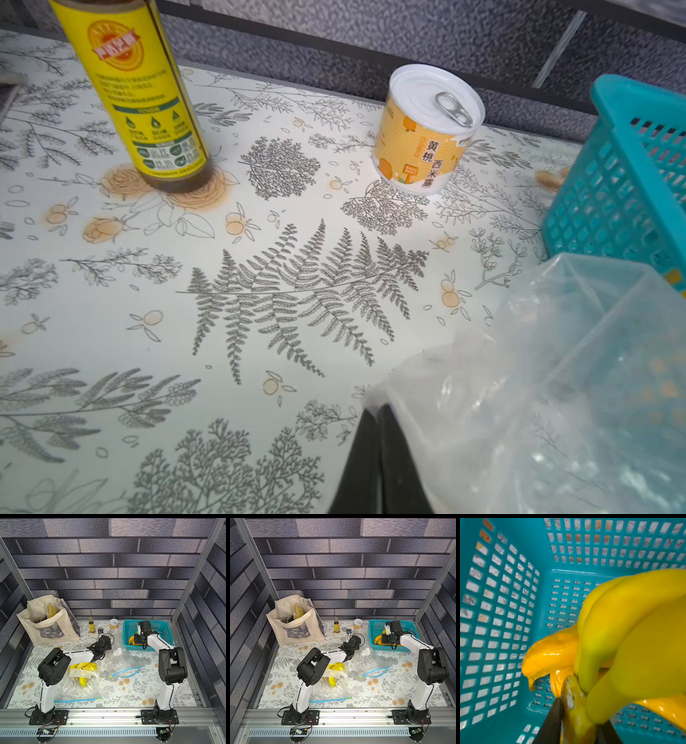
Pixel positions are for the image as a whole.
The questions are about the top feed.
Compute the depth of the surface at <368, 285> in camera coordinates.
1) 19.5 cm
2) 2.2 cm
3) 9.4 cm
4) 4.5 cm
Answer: 1) 19.5 cm
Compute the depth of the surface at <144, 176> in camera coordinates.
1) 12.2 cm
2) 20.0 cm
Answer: 2) 20.0 cm
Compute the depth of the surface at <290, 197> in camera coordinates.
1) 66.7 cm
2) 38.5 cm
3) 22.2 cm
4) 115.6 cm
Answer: 3) 22.2 cm
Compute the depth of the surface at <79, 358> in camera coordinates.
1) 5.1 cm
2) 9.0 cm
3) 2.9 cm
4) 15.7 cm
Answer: 4) 15.7 cm
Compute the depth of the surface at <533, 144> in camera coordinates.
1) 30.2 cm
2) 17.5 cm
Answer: 1) 30.2 cm
